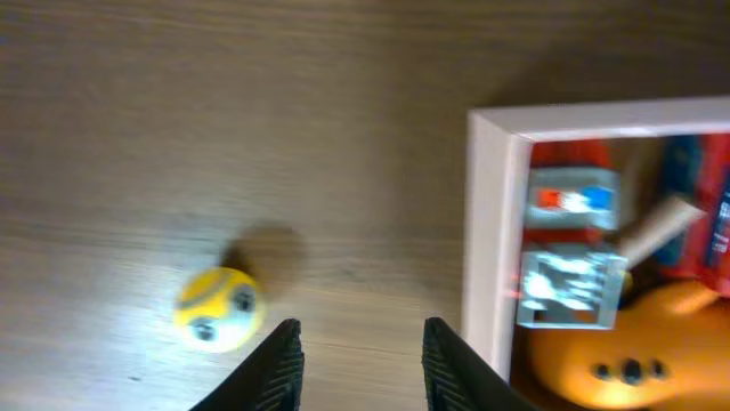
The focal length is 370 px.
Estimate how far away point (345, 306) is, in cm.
28.9
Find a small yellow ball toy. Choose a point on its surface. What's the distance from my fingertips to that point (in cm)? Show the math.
Where the fingertips would meet: at (362, 337), depth ≈ 9.5 cm
Small yellow ball toy: at (219, 304), depth ≈ 24.4 cm
Ahead = object depth − fingertip depth = 24.4 − 9.5 = 14.9 cm
Right of the fingertips ≈ -9.6 cm
Down from the fingertips ≈ 3.1 cm
Distance = √(ahead² + right² + down²) = √(14.9² + (-9.6)² + 3.1²) = 18.0 cm
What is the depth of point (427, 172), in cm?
24.7
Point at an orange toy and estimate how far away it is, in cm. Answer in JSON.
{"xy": [653, 364], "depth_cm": 19.9}
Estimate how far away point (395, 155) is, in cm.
24.6
